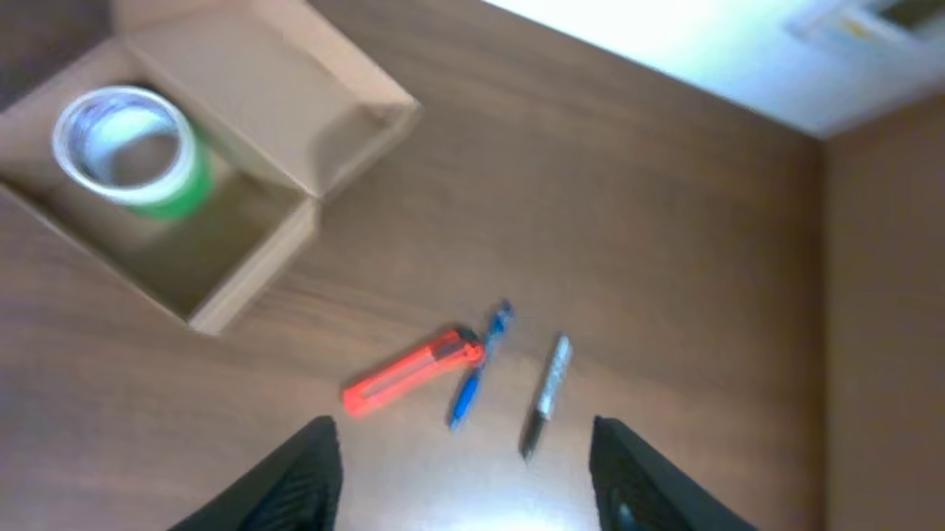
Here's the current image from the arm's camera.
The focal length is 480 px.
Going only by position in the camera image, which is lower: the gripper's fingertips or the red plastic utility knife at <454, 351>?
The gripper's fingertips
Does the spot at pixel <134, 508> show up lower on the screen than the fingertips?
Yes
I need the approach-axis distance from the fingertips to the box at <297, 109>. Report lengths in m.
0.358 m
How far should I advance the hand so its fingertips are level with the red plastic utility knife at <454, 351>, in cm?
34.1 cm
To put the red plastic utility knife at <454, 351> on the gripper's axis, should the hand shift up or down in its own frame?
Down
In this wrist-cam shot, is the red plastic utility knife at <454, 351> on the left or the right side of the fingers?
Left
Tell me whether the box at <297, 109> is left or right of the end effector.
Left
